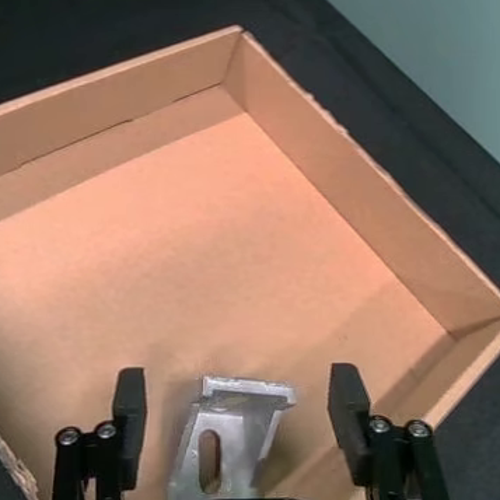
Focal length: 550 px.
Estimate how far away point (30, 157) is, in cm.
26.0
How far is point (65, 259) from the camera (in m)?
0.241
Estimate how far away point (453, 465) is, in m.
0.237
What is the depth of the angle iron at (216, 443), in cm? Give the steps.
True span ≈ 3.2 cm
Edge pixels: (182, 432), (263, 459)
Apparent span = √((263 − 182)² + (459 − 432)²) = 85 px
Depth = focal length × true span ÷ apparent span = 550 × 3.2 ÷ 85 = 20.7 cm
